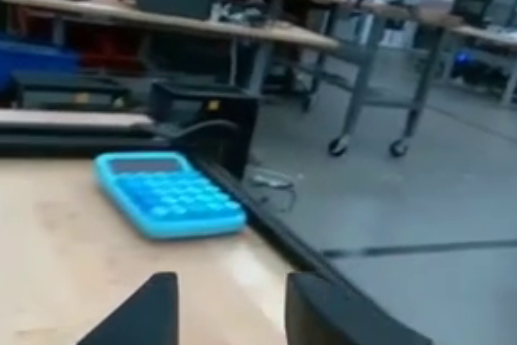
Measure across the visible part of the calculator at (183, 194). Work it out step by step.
Physical size ≈ 11.5 cm
Opposite edges: (108, 194), (227, 194)
Apparent size = 227 - 108 = 119 px
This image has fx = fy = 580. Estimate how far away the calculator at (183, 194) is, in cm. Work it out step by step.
Depth = focal length × physical size / apparent size = 580 × 11.5 / 119 = 56.1 cm
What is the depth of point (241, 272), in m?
0.500
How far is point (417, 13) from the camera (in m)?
3.486
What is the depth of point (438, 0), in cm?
354.9
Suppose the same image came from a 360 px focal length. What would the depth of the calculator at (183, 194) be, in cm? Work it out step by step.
Depth = focal length × physical size / apparent size = 360 × 11.5 / 119 = 34.8 cm
